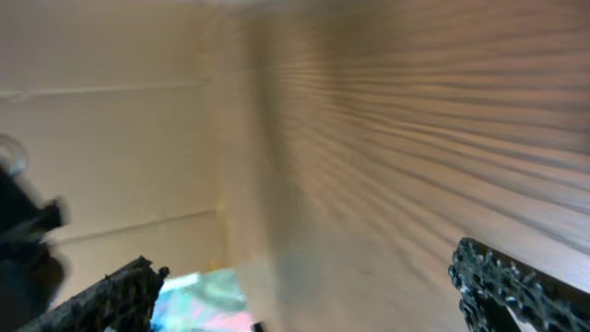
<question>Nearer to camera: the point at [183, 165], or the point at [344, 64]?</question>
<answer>The point at [344, 64], by the look of it.</answer>
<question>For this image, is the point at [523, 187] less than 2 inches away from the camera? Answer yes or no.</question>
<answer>No.</answer>
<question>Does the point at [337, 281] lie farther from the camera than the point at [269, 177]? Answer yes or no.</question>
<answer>No.</answer>
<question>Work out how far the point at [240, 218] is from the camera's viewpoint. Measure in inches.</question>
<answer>26.3 inches from the camera.</answer>
